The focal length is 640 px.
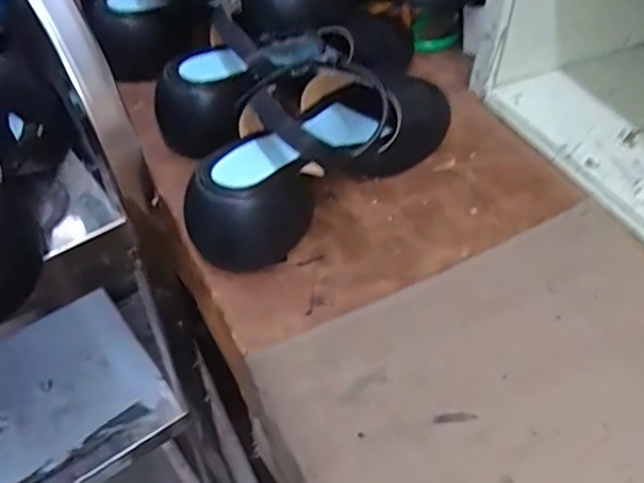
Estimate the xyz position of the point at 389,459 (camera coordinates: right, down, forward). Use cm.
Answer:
(3.8, 12.2, 35.8)

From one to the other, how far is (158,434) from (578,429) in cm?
41.5

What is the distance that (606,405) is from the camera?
379 millimetres

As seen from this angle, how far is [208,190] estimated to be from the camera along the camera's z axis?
42.5cm

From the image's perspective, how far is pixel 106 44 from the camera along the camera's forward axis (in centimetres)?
60.5

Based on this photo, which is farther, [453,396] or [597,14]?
[597,14]

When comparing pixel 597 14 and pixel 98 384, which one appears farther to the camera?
pixel 98 384

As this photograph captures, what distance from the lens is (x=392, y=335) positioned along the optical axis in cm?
41.4

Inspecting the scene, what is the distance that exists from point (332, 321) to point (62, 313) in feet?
1.259

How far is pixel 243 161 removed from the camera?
44.6cm

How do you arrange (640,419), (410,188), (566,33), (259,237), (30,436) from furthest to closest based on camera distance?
(30,436) → (566,33) → (410,188) → (259,237) → (640,419)

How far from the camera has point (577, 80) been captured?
1.938 ft

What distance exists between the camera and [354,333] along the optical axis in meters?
0.416

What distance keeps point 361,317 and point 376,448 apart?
0.091 metres

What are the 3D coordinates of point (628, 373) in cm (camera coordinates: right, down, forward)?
(18.8, 8.1, 39.3)

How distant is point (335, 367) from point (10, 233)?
0.217 metres

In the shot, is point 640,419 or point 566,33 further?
point 566,33

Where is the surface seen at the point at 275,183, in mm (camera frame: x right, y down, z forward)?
(-32, -39, 431)

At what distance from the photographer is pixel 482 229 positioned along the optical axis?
1.579ft

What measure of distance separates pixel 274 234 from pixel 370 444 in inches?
6.21

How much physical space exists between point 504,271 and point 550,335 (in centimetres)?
5.7

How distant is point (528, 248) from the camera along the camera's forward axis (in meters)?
0.465

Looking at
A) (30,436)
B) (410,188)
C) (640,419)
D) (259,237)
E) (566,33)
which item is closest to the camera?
(640,419)
